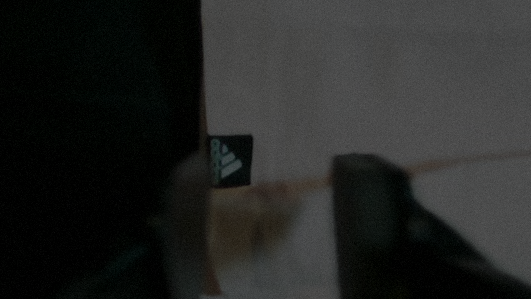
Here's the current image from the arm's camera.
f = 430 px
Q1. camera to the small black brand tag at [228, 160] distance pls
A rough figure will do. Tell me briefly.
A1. 0.16 m, roughly.

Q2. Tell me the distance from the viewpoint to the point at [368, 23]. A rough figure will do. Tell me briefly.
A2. I'd say 0.15 m.

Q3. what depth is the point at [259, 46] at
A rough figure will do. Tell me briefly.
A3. It's about 0.15 m away.

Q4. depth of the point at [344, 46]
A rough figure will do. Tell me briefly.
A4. Its depth is about 0.15 m.

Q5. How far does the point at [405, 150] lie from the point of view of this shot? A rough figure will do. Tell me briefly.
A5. About 0.16 m.

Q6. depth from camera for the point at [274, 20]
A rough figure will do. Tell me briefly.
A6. The depth is 0.15 m.

